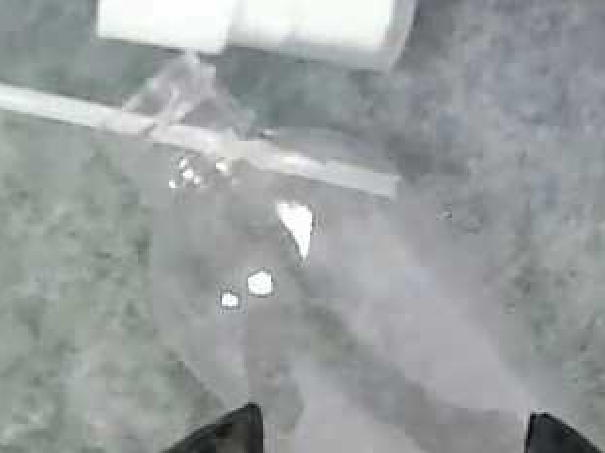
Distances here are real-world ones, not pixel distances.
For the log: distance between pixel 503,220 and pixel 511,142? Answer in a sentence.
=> Pixel 511,142 lies at a distance from pixel 503,220 of about 1.4 centimeters.
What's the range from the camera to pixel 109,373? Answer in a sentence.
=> The depth of pixel 109,373 is 15.4 centimeters.
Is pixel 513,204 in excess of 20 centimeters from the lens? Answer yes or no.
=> no
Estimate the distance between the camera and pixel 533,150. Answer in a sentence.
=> Looking through the camera, pixel 533,150 is about 14.7 centimeters away.
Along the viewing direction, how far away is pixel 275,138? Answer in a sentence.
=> Relative to the camera, pixel 275,138 sits at a depth of 14.4 centimeters.
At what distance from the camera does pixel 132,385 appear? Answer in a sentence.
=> The photo places pixel 132,385 at a depth of 15.5 centimeters.
